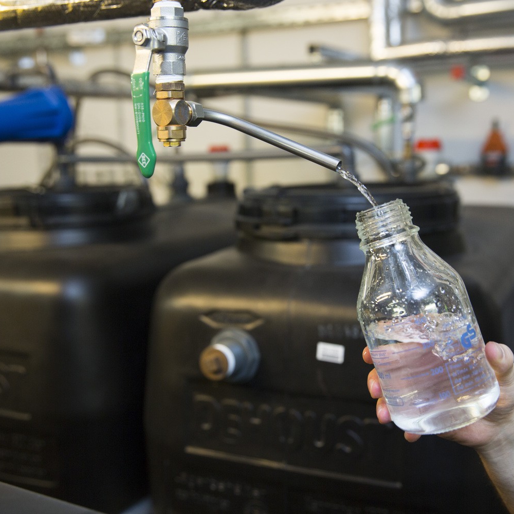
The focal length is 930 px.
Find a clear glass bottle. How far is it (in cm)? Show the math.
Pixel: (420, 329)
Endpoints: (379, 206), (453, 428)
Size in pixels = √((453 − 379)² + (428 − 206)²) = 234 px
Actual size ≈ 17.3 cm
Distance from the camera = focal length × actual size ÷ size in pixels = 930 × 17.3 ÷ 234 = 68.8 cm
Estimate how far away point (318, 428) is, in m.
0.90
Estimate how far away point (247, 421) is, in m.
0.93
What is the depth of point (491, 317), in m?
0.88
